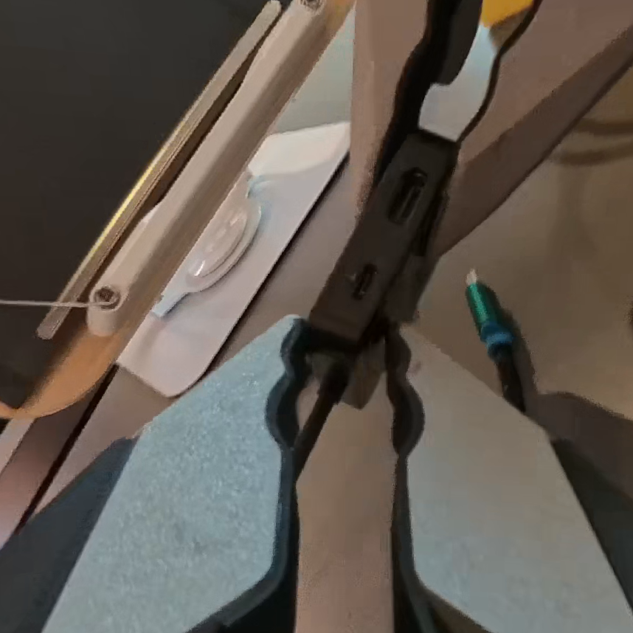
From the lens, pixel (73,170) is about 311 millimetres away.
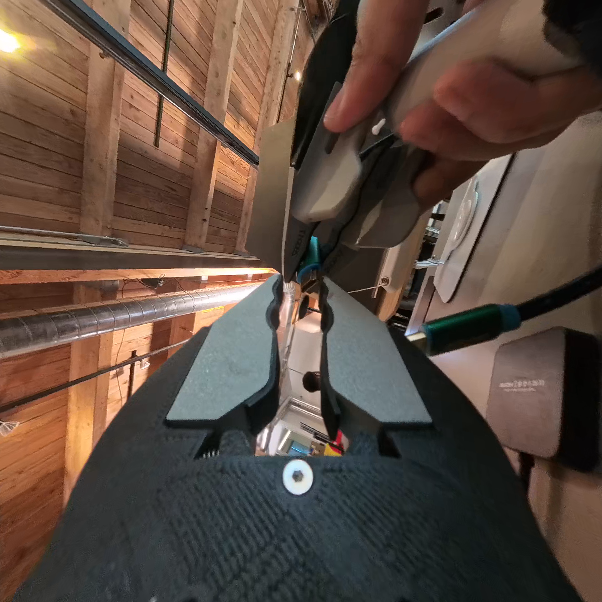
From the lens, pixel (17,334) is about 1418 millimetres away.
